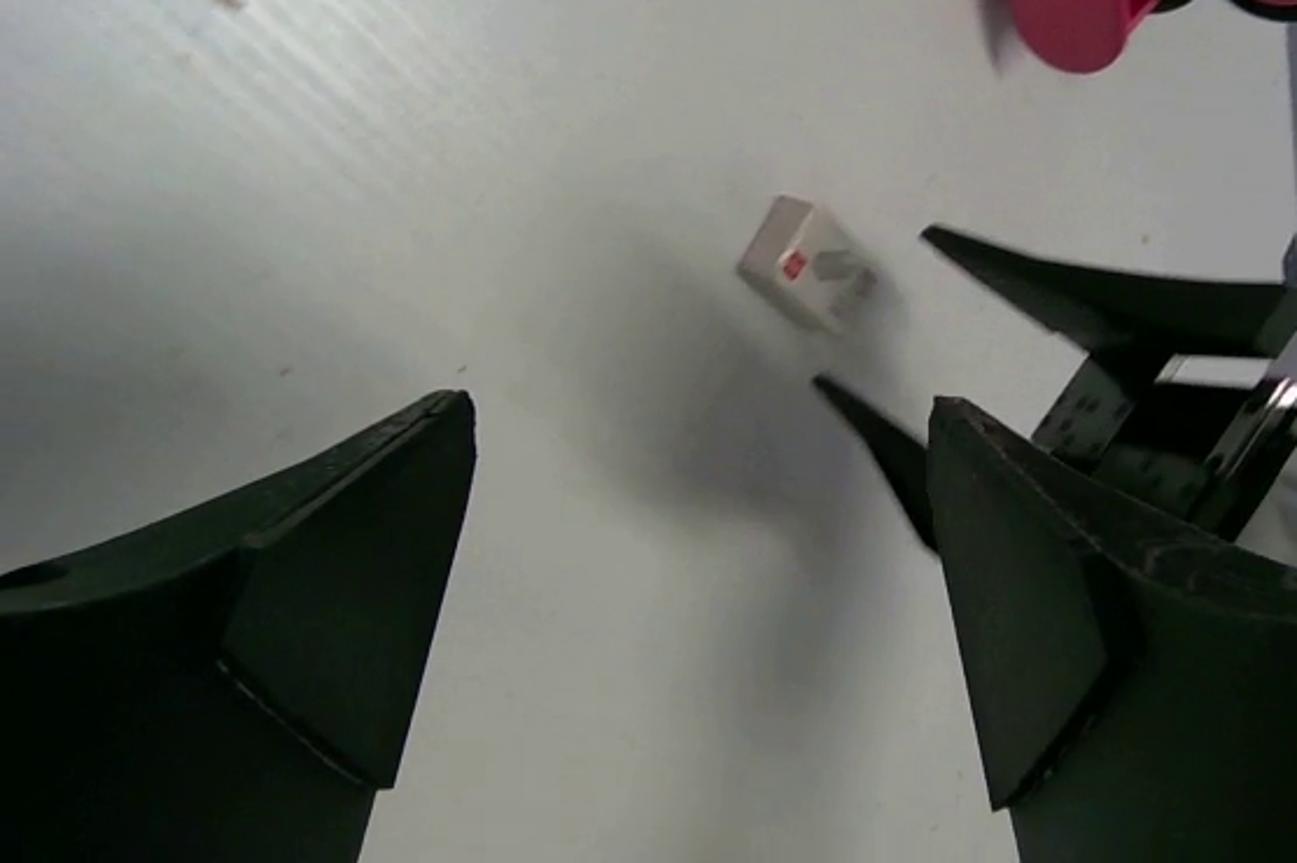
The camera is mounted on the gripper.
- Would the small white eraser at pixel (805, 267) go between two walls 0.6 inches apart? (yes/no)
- no
